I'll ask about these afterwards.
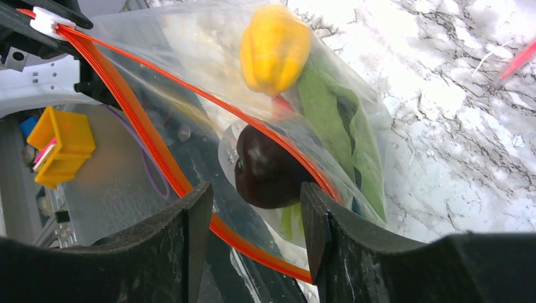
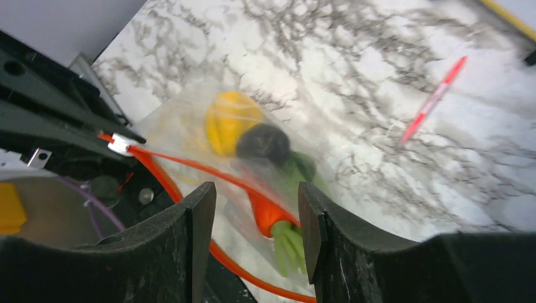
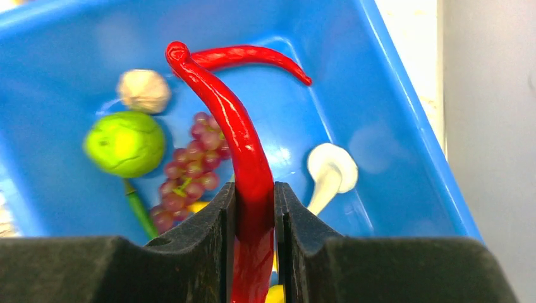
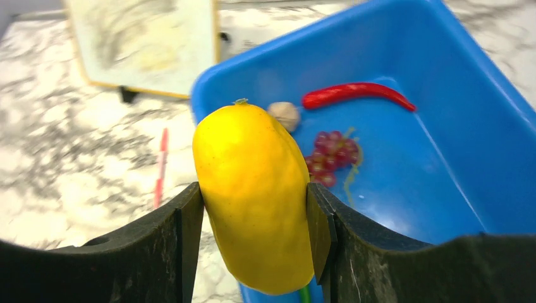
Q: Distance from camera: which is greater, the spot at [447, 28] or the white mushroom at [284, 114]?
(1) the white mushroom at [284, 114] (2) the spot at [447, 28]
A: (1) the white mushroom at [284, 114]
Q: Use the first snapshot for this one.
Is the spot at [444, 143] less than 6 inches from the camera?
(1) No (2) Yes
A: (1) No
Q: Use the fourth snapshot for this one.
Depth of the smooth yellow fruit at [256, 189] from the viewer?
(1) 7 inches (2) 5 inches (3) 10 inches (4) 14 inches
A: (2) 5 inches
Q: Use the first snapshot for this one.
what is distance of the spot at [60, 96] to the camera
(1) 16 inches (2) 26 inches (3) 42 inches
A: (1) 16 inches
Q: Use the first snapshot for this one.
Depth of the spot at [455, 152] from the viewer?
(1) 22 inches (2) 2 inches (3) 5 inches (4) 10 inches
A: (4) 10 inches
